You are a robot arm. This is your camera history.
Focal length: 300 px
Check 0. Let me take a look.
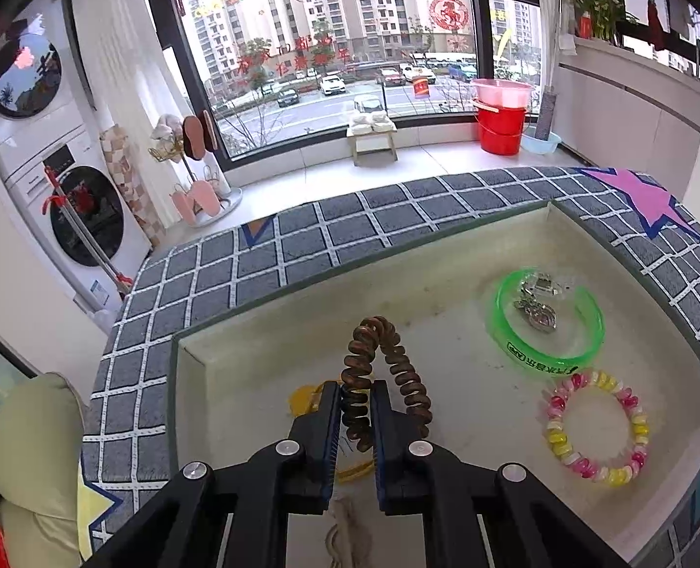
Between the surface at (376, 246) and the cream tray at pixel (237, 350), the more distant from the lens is the surface at (376, 246).
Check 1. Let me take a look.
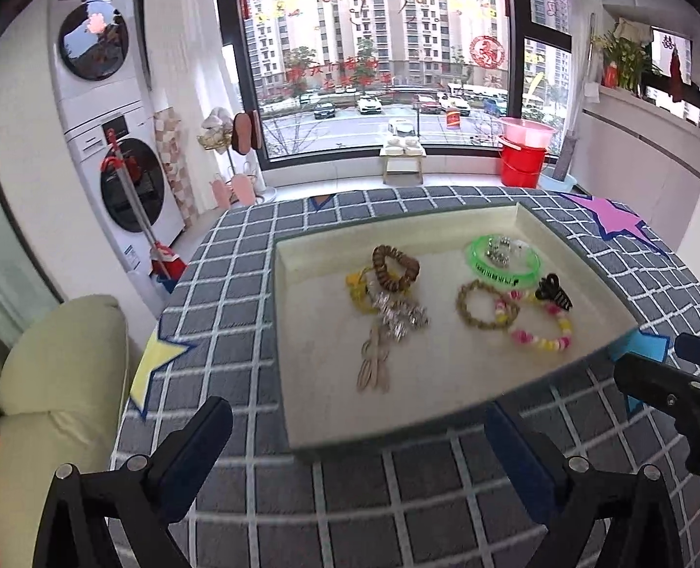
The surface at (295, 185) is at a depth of 77.3 inches.
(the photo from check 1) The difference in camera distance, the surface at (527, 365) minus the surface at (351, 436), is 2.0 inches.
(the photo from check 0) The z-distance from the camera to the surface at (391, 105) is 64.3 inches.
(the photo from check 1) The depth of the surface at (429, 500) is 5.2 inches.
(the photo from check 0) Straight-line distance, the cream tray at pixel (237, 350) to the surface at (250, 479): 4.9 inches.
